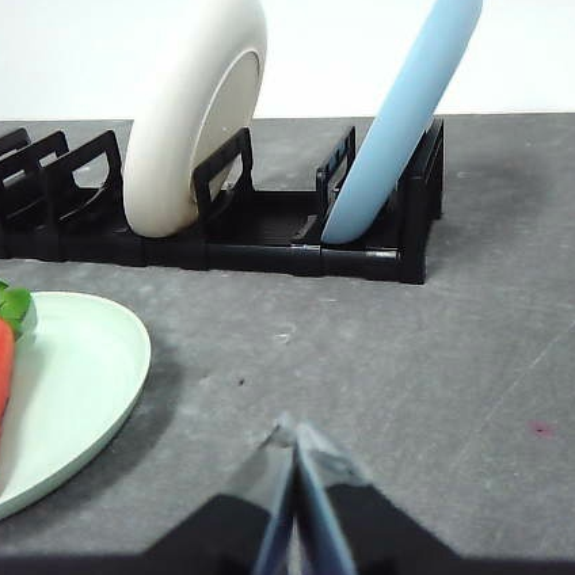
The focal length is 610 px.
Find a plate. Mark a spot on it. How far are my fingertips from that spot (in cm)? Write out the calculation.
Where the fingertips would meet: at (296, 437), depth ≈ 13.4 cm
Plate: at (438, 49), depth ≈ 33.2 cm
Ahead = object depth - fingertip depth = 33.2 - 13.4 = 19.8 cm
Right of the fingertips ≈ 7.7 cm
Down from the fingertips ≈ -17.2 cm
Distance = √(ahead² + right² + down²) = √(19.8² + 7.7² + (-17.2)²) = 27.3 cm
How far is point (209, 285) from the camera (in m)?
0.445
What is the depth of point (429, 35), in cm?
32.9
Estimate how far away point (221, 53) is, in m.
0.388
